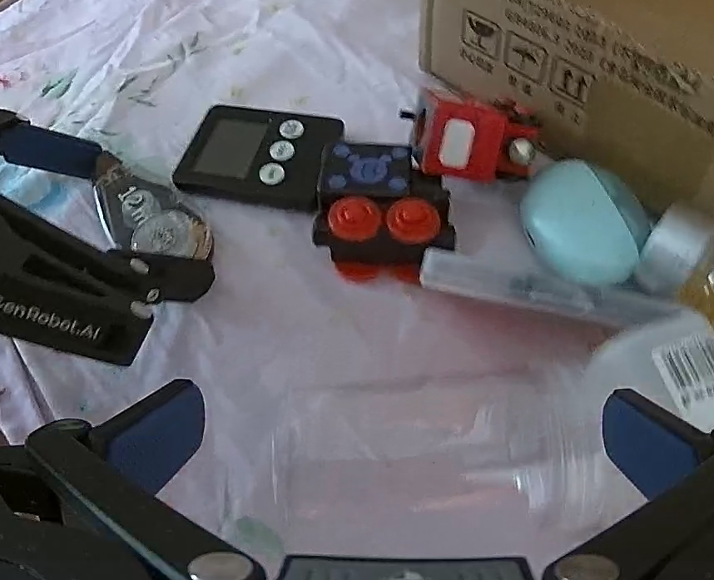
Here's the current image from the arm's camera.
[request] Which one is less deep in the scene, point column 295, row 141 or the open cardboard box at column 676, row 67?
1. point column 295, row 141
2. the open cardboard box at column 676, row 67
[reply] 2.
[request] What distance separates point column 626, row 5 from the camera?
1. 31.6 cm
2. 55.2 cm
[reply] 1.
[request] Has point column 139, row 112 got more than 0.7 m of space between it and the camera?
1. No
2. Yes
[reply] 1.
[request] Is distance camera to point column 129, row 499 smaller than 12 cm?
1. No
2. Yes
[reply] 2.
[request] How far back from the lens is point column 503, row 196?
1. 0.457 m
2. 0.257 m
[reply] 2.
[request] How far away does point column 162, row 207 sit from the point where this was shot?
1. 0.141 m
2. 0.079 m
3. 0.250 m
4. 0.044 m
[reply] 3.
